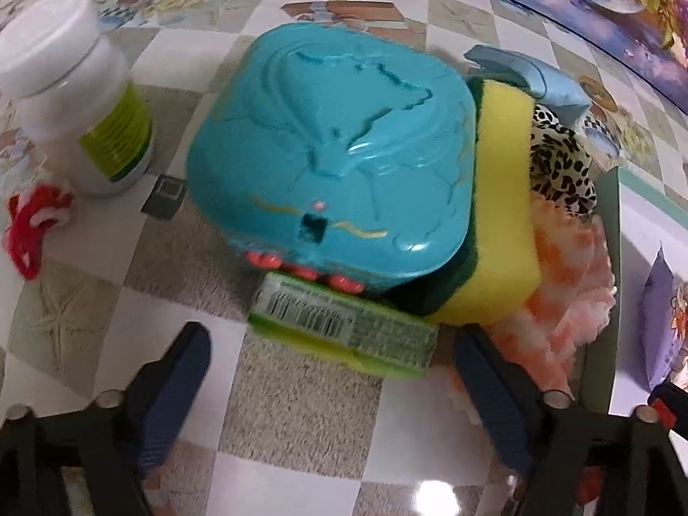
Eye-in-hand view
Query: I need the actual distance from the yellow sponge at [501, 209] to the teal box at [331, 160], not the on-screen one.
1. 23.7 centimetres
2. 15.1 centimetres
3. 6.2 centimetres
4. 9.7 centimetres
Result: 3.
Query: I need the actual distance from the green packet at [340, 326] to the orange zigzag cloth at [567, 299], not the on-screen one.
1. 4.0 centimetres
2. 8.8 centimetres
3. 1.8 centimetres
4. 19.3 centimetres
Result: 2.
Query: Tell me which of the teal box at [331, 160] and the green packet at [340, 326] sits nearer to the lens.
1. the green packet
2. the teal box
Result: 2.
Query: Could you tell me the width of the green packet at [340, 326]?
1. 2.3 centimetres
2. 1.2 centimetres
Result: 1.
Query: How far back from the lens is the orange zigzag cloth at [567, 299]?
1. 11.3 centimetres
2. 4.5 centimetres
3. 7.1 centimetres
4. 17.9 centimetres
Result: 1.
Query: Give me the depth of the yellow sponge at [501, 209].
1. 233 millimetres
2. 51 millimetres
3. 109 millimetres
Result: 3.
